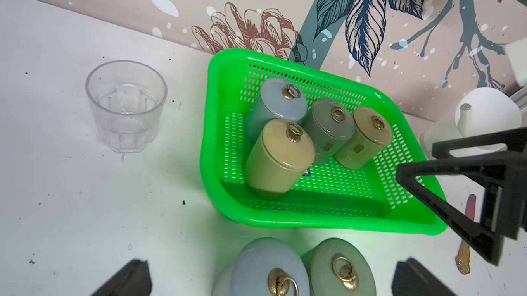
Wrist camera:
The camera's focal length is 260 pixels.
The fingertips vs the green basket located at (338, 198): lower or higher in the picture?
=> In the picture, the fingertips appear lower than the green basket located at (338, 198).
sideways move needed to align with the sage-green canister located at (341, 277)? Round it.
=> Close to 0.07 m to the right.
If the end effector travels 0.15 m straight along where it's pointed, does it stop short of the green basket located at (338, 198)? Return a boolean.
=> True
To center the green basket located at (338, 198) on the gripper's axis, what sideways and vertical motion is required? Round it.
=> Move 0.11 m to the right and 0.22 m down.
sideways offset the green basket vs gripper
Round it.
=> Should be 0.11 m to the right.
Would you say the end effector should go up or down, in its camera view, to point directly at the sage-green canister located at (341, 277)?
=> Should be down.
